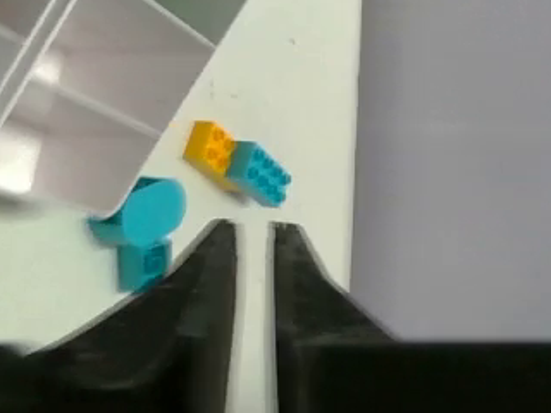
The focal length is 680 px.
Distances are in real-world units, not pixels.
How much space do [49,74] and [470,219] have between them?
1.729ft

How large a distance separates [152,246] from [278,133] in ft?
0.686

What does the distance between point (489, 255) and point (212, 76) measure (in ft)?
1.314

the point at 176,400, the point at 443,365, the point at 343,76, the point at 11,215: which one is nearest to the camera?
the point at 443,365

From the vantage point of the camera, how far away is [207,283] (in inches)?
4.17

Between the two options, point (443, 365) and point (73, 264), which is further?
point (73, 264)

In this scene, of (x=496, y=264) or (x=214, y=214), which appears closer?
(x=214, y=214)

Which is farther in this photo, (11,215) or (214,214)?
(214,214)

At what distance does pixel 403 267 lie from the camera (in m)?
0.814

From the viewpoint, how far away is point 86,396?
0.043 meters

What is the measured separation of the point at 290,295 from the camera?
10.0 centimetres

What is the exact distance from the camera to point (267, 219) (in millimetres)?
628

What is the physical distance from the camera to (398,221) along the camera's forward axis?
0.812 meters

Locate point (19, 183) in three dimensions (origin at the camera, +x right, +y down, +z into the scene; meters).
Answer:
(-0.146, -0.014, 0.387)

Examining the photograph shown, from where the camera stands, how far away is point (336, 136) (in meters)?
0.734

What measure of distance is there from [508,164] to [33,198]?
1.750 ft

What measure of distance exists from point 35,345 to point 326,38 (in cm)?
42.7

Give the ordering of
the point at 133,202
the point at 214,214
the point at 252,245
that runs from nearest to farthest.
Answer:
1. the point at 133,202
2. the point at 214,214
3. the point at 252,245

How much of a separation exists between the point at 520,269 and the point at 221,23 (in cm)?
52.1

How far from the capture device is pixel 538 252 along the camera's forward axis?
733 mm

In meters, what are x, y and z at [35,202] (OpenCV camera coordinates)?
(-0.142, -0.003, 0.402)

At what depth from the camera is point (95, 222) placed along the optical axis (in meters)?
0.435

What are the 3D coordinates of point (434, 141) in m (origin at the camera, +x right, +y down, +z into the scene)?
(0.186, -0.076, 0.784)
